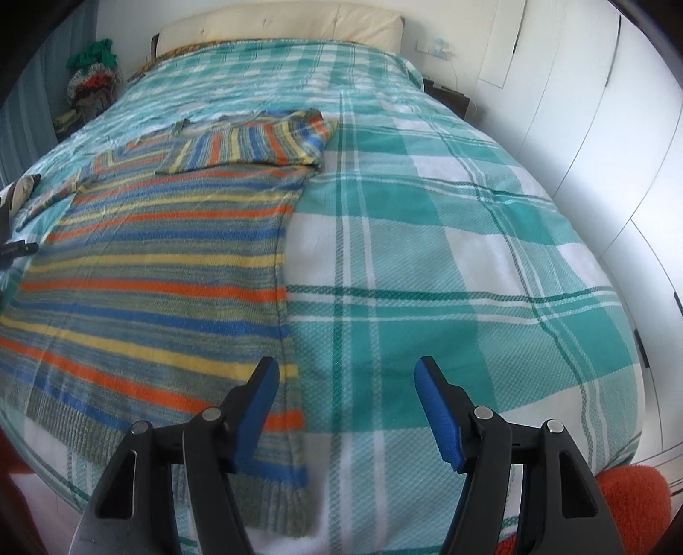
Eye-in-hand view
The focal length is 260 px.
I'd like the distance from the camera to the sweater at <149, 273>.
15.8 centimeters
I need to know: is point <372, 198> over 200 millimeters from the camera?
Yes
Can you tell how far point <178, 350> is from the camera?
13.1 centimeters
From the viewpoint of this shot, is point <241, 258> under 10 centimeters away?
No
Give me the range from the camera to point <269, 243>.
18.7 centimeters
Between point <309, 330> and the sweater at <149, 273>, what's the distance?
13.2 centimeters
